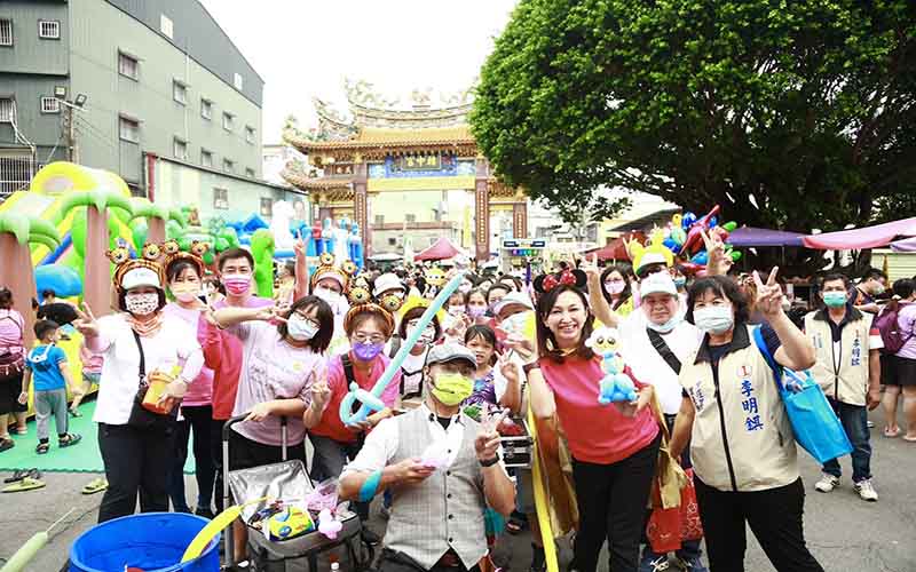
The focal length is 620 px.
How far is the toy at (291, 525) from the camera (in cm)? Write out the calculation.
Edges: (263, 531), (310, 514)
True size ≈ 23.6 cm
Apparent size = √((310 - 263)² + (531 - 514)²) = 50 px
Distance from the camera = focal length × true size / apparent size = 620 × 23.6 / 50 = 292.6 cm
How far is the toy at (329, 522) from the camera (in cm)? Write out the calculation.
Edges: (329, 509), (329, 539)
True size ≈ 13.6 cm
Apparent size = 539 - 509 = 30 px
Distance from the camera = focal length × true size / apparent size = 620 × 13.6 / 30 = 281.1 cm
